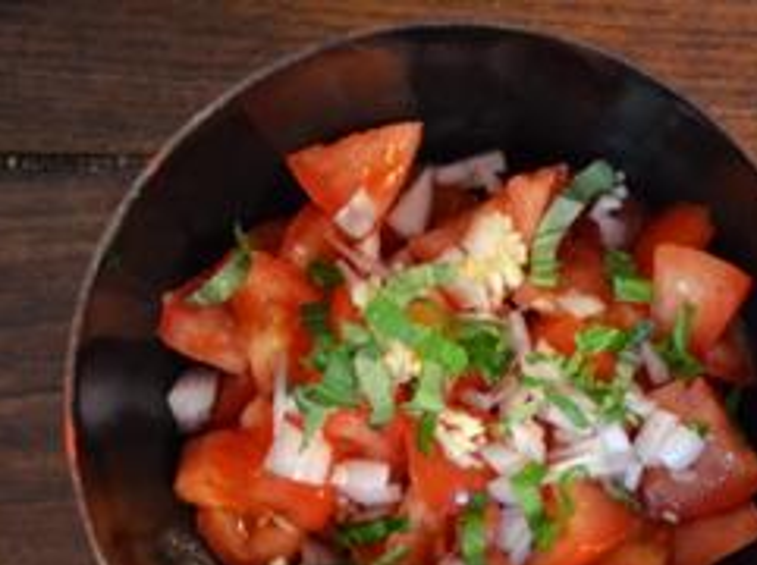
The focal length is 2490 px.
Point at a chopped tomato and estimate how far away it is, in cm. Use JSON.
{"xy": [246, 481], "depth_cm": 60.6}
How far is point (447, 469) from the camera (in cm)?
60.3
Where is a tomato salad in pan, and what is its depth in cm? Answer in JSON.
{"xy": [469, 419], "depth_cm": 60.3}
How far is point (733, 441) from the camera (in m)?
0.62
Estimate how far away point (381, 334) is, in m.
0.59
